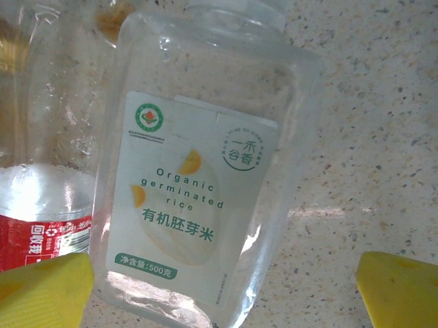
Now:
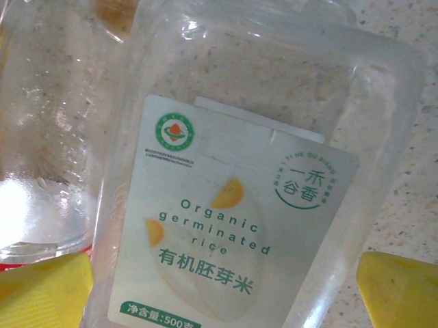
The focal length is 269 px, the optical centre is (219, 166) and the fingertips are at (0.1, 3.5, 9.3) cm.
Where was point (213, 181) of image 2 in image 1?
[178, 153]
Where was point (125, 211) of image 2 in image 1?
[116, 180]
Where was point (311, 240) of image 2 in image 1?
[251, 194]
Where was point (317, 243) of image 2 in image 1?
[256, 196]
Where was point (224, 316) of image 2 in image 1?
[194, 262]
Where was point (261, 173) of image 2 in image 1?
[212, 145]
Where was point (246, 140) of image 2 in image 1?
[200, 121]
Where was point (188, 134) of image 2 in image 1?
[159, 118]
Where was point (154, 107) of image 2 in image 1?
[133, 100]
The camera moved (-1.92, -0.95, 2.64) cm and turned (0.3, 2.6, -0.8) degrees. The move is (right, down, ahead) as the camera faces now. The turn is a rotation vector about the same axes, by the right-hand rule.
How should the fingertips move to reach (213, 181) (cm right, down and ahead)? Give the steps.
Match in image 1: (178, 153)
Lens distortion: small
Without the rotation = (178, 153) rotated by (-0.3, -2.6, 0.8) degrees = (166, 154)
Disparity in x = 166 − 213 = -47 px
Pixels from centre = 166 − 219 = -53 px
Depth = (focal length × move right − pixels from centre × move ahead) ÷ disparity = (269 × (-1.92) − (-53) × 2.64) ÷ (-47) = (-516.48 − (-139.92)) ÷ (-47) = -376.56 ÷ (-47) = 8.0 cm
Right of the camera = (x − centre x) × depth ÷ focal length = (213 − 219) × 8.0 ÷ 269 = -0.2 cm
Down from the camera = (y − centre y) × depth ÷ focal length = (181 − 166) × 8.0 ÷ 269 = 0.4 cm
From the fingertips = (right, down, depth) − fingertips = (-0.2, 0.4, 8.0) − (0.1, 3.5, 9.3) = (-0.3, -3.1, -1.3) cm
If I closed now, would that point be between the fingertips? no
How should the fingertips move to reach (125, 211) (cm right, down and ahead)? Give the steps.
Match in image 1: (116, 180)
Lens distortion: small
Without the rotation = (116, 180) rotated by (-0.3, -2.6, 0.8) degrees = (102, 180)
Disparity in y = 180 − 211 = -31 px
Pixels from centre = 180 − 166 = 14 px
Depth = (focal length × move down − pixels from centre × move ahead) ÷ disparity = (269 × (-0.95) − 14 × 2.64) ÷ (-31) = (-255.55 − 36.96) ÷ (-31) = -292.51 ÷ (-31) = 9.4 cm
Right of the camera = (x − centre x) × depth ÷ focal length = (125 − 219) × 9.4 ÷ 269 = -3.3 cm
Down from the camera = (y − centre y) × depth ÷ focal length = (211 − 166) × 9.4 ÷ 269 = 1.6 cm
From the fingertips = (right, down, depth) − fingertips = (-3.3, 1.6, 9.4) − (0.1, 3.5, 9.3) = (-3.4, -1.9, 0.1) cm
If I closed now, would that point be between the fingertips? maybe
